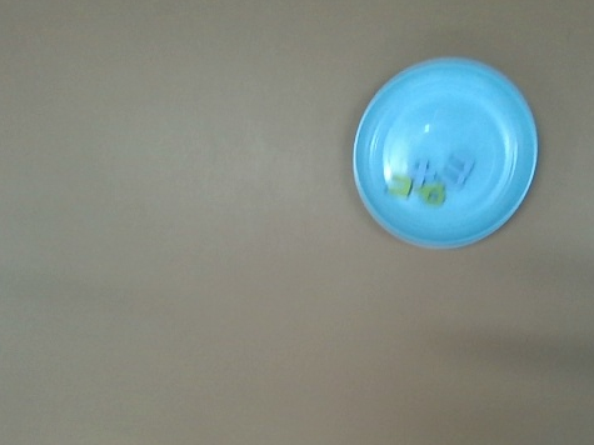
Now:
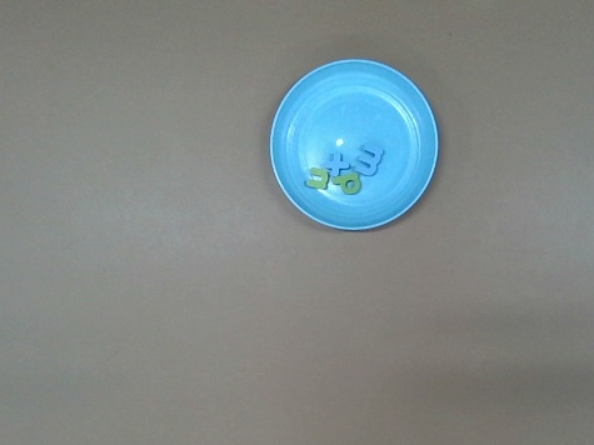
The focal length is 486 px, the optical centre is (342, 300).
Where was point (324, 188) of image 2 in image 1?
[405, 198]
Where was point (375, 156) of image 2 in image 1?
[465, 167]
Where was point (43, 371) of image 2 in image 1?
[114, 346]
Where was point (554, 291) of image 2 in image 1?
out of view
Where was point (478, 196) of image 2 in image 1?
[573, 221]
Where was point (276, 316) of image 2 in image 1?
[341, 323]
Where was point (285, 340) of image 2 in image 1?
[347, 347]
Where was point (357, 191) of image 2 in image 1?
[439, 206]
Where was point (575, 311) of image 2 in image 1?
out of view
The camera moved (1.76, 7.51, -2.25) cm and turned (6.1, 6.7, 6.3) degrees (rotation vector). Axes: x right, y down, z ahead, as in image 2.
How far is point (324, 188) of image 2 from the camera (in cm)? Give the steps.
Match in image 1: (405, 198)
Lens distortion: small
With the camera's turn undone = (405, 198) rotated by (-6.1, -6.7, -6.3) degrees = (339, 248)
Shift in y = 248 - 188 = 60 px
Pixels from centre = 248 - 300 = -52 px
Depth = (focal length × move down - pixels from centre × move ahead) / shift = (486 × 7.51 - (-52) × (-2.25)) / 60 = (3649.86 - 117) / 60 = 3532.86 / 60 = 58.9 cm
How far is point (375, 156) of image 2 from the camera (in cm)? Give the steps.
Match in image 1: (465, 167)
Lens distortion: small
With the camera's turn undone = (465, 167) rotated by (-6.1, -6.7, -6.3) degrees = (392, 214)
Shift in y = 214 - 156 = 58 px
Pixels from centre = 214 - 300 = -86 px
Depth = (focal length × move down - pixels from centre × move ahead) / shift = (486 × 7.51 - (-86) × (-2.25)) / 58 = (3649.86 - 193.5) / 58 = 3456.36 / 58 = 59.6 cm
